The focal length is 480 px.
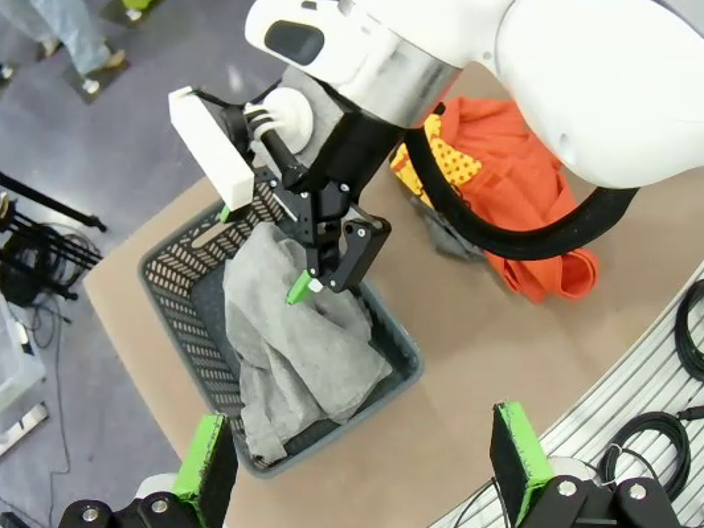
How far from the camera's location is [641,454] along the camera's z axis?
0.649 meters

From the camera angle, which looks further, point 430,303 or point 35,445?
point 35,445

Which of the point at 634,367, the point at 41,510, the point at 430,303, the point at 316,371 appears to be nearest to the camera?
the point at 316,371

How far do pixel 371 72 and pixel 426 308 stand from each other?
1.375 feet

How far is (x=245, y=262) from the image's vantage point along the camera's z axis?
53.6 centimetres

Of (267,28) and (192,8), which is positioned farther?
(192,8)

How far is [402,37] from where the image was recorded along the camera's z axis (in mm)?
233

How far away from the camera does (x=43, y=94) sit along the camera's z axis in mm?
2023

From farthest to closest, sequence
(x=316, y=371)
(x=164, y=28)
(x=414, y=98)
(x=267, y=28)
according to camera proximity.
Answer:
(x=164, y=28)
(x=316, y=371)
(x=414, y=98)
(x=267, y=28)

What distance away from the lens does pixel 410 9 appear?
22.2 cm

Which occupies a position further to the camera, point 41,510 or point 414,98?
point 41,510

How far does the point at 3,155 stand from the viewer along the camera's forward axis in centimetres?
195.4

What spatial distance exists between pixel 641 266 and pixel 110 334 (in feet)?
2.597

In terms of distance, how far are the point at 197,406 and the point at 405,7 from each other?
573 mm

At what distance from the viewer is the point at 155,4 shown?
208.9 centimetres

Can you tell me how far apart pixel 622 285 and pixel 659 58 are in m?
0.512

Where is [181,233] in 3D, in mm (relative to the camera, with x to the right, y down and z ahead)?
(-205, -37, 555)

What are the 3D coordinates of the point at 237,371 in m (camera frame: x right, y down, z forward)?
(-0.153, 0.143, 0.622)

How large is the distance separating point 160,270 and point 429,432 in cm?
40.0

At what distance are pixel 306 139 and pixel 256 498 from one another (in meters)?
0.505

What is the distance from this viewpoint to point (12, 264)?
4.403 ft

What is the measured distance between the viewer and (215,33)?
6.417 ft

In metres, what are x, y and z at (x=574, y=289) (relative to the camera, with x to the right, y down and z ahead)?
(0.278, 0.030, 0.555)
